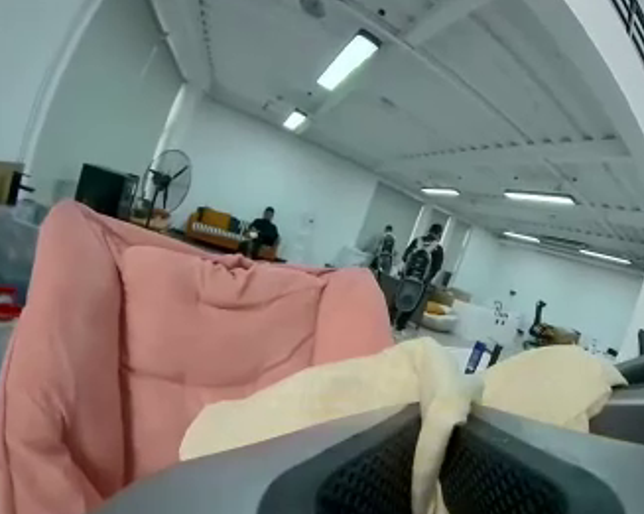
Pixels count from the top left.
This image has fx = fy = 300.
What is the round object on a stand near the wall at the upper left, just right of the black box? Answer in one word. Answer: Fan
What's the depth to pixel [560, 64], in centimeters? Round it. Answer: 149 centimetres
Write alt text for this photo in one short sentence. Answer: A gripper holds a pale yellow cloth in front of a padded pink chair, with people in the background.
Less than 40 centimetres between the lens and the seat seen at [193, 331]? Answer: no
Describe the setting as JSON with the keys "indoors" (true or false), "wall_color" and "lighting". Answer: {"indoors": true, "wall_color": "white", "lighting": "ceiling lights"}
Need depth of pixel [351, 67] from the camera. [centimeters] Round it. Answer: 246 centimetres
